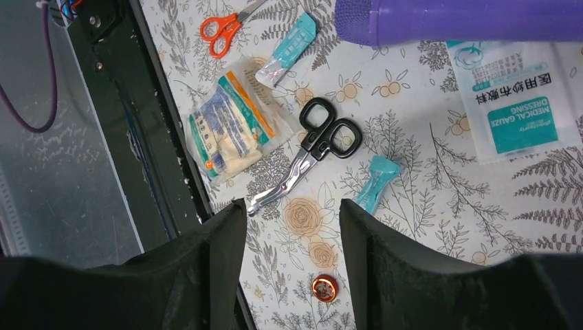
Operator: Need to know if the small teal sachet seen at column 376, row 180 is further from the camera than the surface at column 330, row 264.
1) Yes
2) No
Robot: 2
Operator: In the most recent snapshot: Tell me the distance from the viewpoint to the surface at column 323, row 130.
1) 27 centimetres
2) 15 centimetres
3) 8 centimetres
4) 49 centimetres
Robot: 1
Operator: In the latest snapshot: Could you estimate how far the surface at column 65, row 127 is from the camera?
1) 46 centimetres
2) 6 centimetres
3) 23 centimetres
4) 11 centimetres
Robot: 1
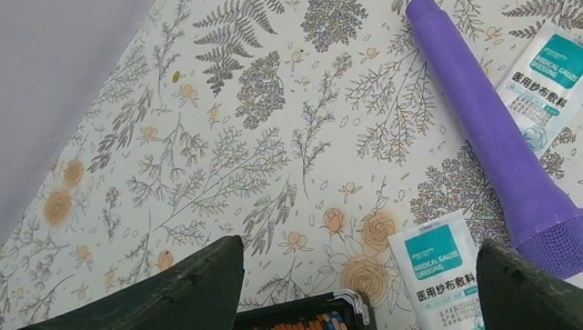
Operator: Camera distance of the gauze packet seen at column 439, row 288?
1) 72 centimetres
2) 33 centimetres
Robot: 2
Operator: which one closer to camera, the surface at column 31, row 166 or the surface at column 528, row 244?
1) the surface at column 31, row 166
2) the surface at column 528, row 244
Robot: 2
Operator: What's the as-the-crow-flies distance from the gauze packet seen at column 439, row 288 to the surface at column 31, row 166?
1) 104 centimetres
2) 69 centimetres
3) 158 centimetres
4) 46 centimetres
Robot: 4
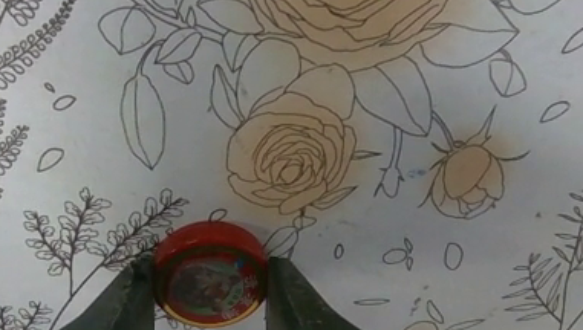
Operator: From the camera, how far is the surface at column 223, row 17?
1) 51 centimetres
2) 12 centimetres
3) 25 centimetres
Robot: 2
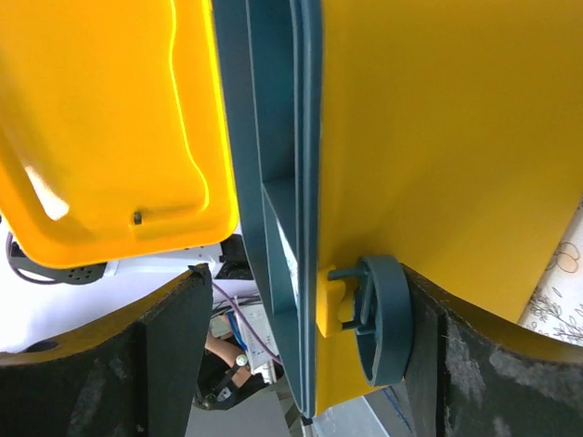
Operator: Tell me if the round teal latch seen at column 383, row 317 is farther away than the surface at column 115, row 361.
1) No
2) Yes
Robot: 2
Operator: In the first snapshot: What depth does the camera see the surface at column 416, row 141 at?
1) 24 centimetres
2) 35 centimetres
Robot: 1
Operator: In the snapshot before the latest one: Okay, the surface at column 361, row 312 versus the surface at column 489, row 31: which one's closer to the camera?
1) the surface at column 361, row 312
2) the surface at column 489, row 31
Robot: 2
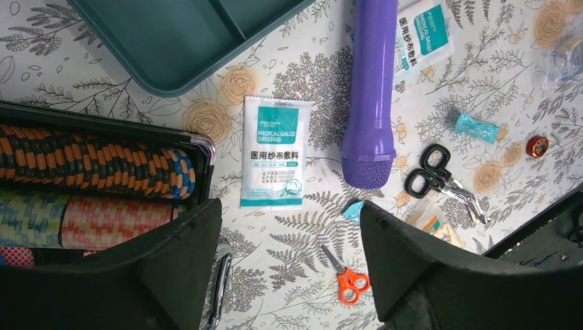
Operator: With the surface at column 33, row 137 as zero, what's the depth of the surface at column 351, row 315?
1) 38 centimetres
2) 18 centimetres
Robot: 2
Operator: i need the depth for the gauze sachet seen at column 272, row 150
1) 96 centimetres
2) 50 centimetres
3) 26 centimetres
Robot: 3
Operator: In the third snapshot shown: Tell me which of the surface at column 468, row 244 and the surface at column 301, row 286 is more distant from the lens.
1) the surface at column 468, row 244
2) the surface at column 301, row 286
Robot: 1
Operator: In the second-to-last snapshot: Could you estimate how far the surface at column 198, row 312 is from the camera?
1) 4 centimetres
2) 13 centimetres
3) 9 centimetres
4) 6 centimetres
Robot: 2
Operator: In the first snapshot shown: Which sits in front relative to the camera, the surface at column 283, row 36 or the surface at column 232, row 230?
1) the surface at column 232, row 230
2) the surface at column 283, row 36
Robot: 1
